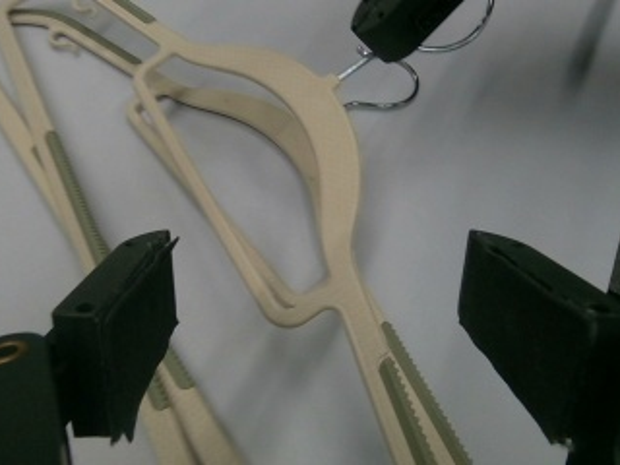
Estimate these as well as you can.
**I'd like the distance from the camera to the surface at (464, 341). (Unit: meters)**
The camera is 0.176 m from the surface at (464, 341).

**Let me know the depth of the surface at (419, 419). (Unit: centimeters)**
I'd say 15.5 cm.

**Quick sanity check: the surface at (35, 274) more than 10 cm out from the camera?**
Yes.

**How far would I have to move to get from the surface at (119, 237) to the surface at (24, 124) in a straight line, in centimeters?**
I get 9.4 cm.

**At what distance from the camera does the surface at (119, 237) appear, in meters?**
The surface at (119, 237) sits about 0.187 m away.

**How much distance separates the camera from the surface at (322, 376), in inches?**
Approximately 6.5 in.

